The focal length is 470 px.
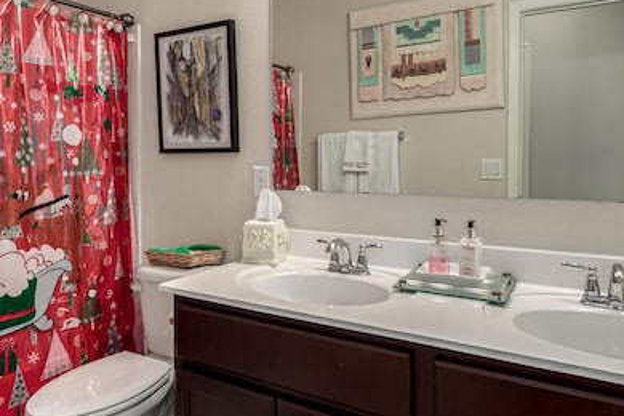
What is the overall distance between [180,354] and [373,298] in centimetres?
62

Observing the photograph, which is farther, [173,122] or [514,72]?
[173,122]

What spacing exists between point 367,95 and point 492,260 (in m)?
0.69

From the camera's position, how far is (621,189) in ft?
4.30

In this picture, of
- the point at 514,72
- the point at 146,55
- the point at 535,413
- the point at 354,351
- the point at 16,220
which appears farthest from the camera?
the point at 146,55

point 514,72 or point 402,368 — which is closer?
point 402,368

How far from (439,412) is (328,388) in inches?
10.7

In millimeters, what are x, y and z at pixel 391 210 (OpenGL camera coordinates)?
(279, -4, -1667)

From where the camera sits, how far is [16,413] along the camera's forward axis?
1.87 meters

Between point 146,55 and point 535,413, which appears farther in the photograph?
point 146,55

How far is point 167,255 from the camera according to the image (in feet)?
6.24

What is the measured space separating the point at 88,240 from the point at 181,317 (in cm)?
84

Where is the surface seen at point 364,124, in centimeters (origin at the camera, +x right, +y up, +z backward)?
(19, 31, -167)

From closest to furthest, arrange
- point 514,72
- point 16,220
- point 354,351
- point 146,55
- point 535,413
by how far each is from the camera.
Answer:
point 535,413 → point 354,351 → point 514,72 → point 16,220 → point 146,55

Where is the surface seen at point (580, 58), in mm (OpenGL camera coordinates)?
(766, 430, -1317)

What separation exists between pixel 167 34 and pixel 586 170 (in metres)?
1.71

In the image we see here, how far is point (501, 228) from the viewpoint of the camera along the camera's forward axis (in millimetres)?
1494

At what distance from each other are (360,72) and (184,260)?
0.99 m

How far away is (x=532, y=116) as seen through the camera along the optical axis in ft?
4.56

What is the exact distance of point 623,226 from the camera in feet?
4.38

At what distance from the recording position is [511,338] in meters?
1.04

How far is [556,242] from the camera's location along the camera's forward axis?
142cm

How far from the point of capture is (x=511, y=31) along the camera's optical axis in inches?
54.7
